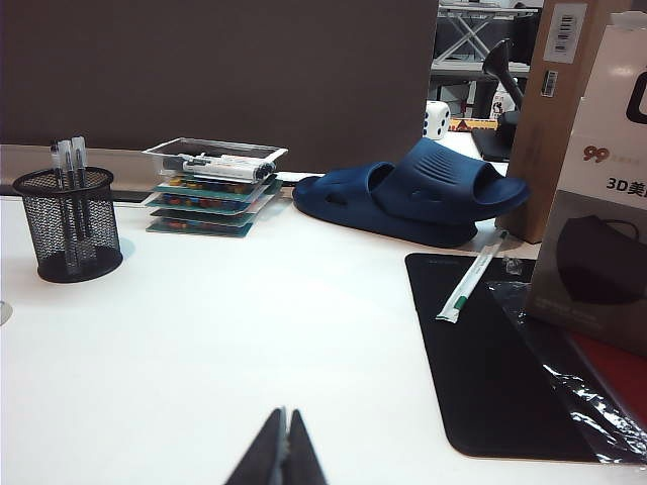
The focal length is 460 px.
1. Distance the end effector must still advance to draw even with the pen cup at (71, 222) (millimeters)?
Around 333 mm forward.
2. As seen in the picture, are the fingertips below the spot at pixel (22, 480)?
No.
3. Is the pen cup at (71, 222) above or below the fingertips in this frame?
The pen cup at (71, 222) appears above the fingertips in the frame.
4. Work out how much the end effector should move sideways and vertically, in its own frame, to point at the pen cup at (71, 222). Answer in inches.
It's 10.0 in to the left and 5.6 in down.
